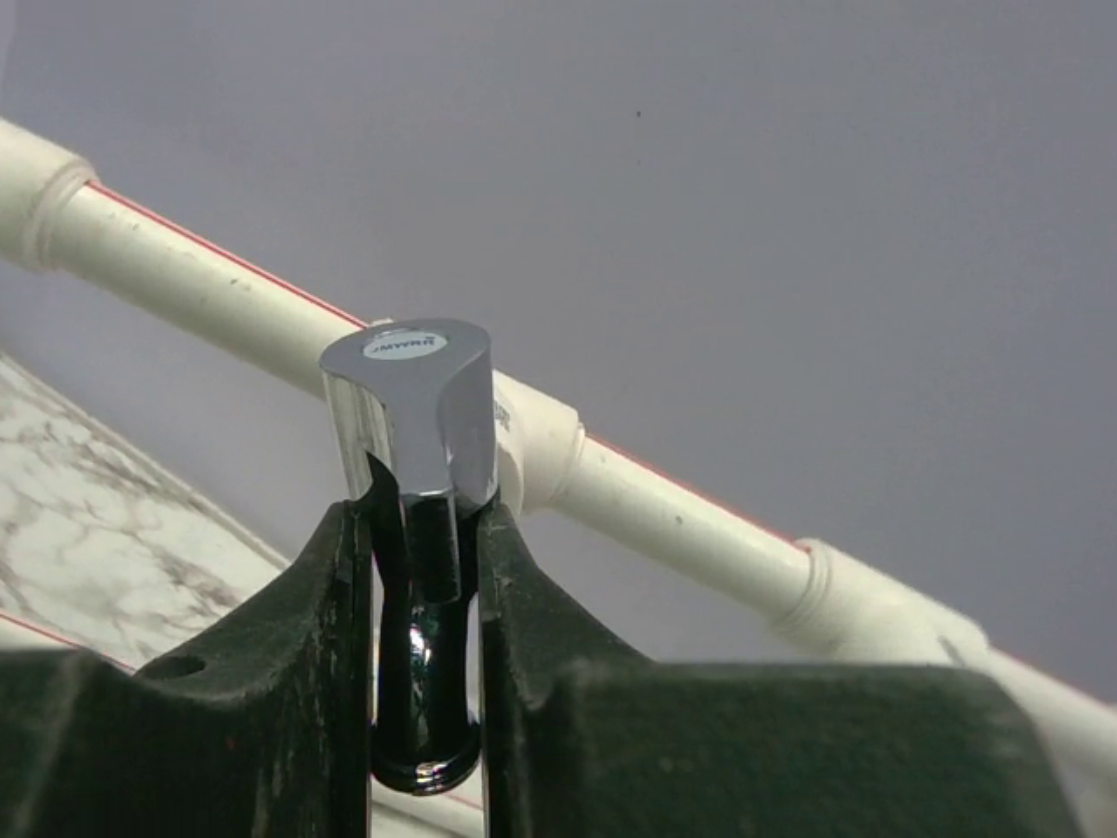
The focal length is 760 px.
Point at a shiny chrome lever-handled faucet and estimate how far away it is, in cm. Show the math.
Position in the image: (407, 370)
Endpoints: (401, 322), (459, 781)
Apparent span = √((459 - 401)² + (781 - 322)²) = 463 px
Actual span ≈ 7.5 cm
Depth = focal length · actual span / apparent span = 760 · 7.5 / 463 = 12.3 cm
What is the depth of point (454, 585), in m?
0.12
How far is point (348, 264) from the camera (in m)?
0.64
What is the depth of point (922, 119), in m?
0.46
